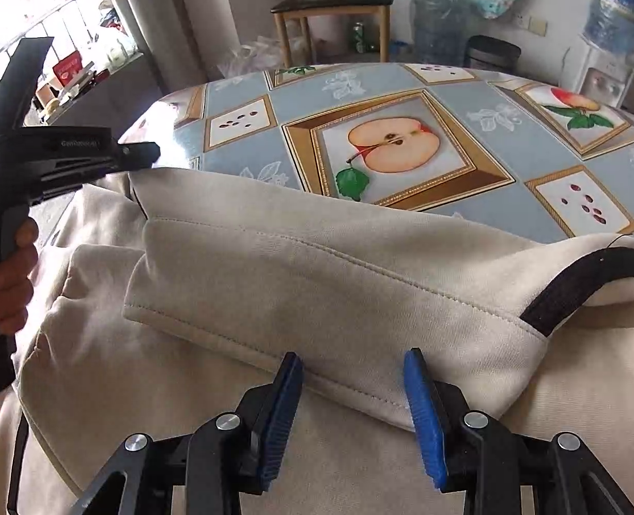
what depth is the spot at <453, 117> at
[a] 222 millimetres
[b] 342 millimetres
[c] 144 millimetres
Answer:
a
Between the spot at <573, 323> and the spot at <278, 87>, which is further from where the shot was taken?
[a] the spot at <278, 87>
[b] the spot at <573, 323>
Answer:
a
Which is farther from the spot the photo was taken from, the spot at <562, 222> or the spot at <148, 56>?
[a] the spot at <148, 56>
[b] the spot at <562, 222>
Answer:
a
